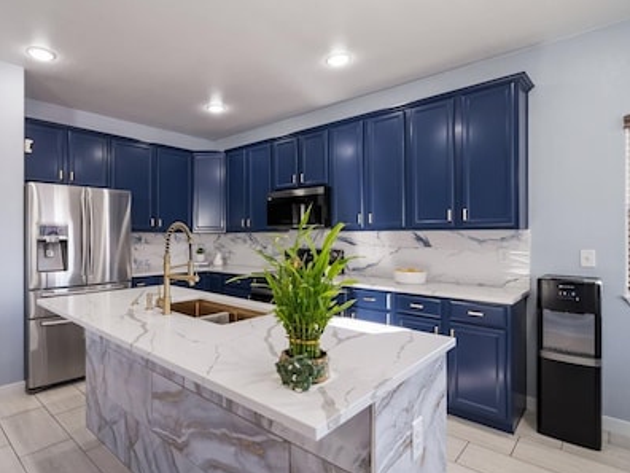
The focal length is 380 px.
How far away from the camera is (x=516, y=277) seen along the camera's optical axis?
3258 mm

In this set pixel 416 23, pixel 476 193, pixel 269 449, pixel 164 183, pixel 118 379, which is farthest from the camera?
pixel 164 183

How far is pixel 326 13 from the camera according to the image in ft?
7.58

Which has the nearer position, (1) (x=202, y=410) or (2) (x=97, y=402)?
(1) (x=202, y=410)

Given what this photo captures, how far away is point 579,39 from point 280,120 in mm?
2824

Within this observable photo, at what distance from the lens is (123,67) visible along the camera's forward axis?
2.83 m

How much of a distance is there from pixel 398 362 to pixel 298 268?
1.70 ft

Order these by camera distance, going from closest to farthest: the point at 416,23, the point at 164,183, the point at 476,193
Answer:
the point at 416,23, the point at 476,193, the point at 164,183

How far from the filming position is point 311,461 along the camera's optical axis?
1.29 metres

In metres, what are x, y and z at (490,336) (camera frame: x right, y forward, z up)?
(1.13, 2.83, -0.66)

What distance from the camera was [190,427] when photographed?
164 centimetres

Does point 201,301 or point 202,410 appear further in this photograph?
point 201,301

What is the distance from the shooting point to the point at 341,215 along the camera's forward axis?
153 inches

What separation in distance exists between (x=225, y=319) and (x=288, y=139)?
258cm

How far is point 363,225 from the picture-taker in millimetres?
3702

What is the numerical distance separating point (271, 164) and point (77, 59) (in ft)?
7.44

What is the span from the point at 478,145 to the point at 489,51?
2.39 feet

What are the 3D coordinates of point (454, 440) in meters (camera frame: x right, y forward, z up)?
(0.85, 2.72, -1.31)

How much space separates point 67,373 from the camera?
120 inches

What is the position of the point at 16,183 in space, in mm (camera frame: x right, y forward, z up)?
(-2458, 2711, 429)

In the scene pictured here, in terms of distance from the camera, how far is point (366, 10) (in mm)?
2324

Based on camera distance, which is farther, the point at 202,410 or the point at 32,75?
the point at 32,75

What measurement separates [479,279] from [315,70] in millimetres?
2197
